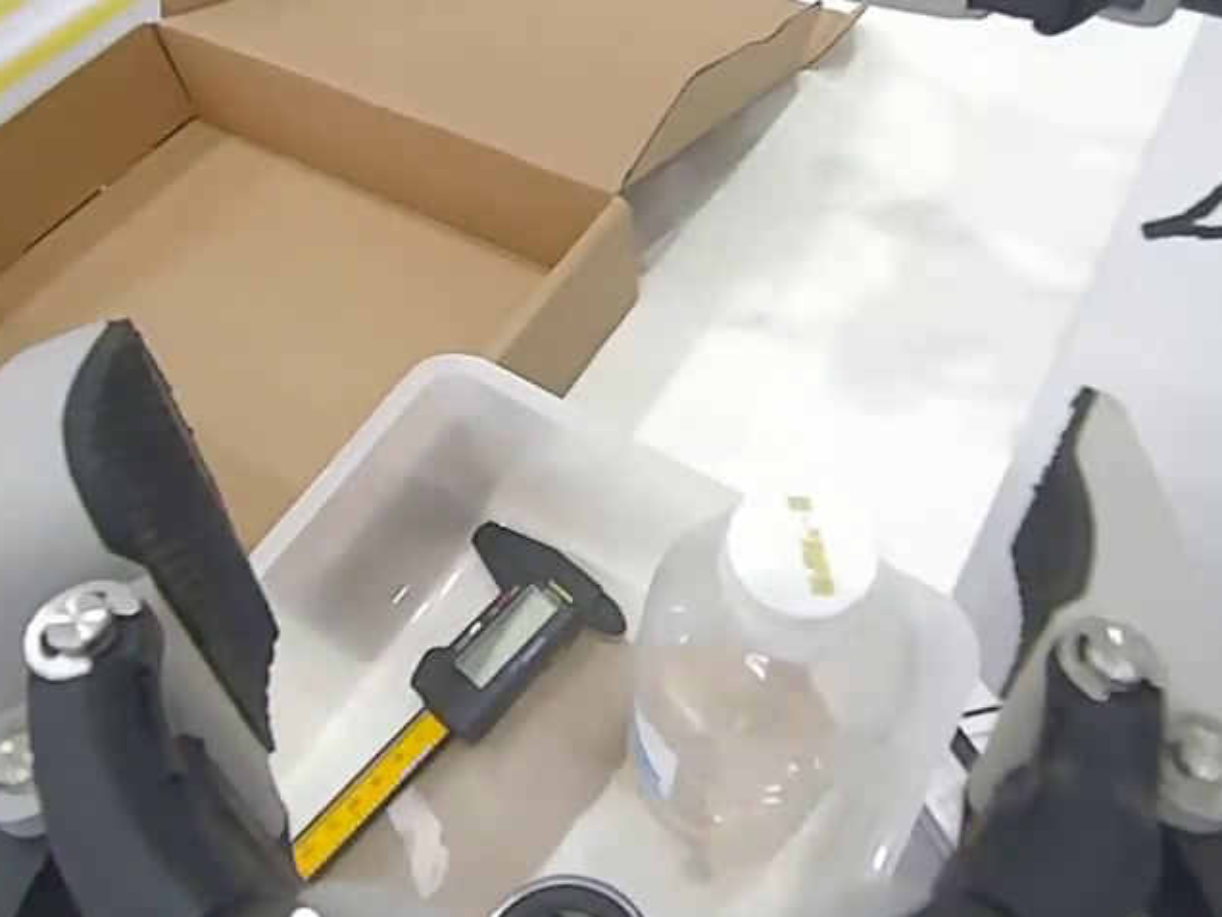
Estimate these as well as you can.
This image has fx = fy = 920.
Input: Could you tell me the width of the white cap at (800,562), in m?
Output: Something like 0.027 m.
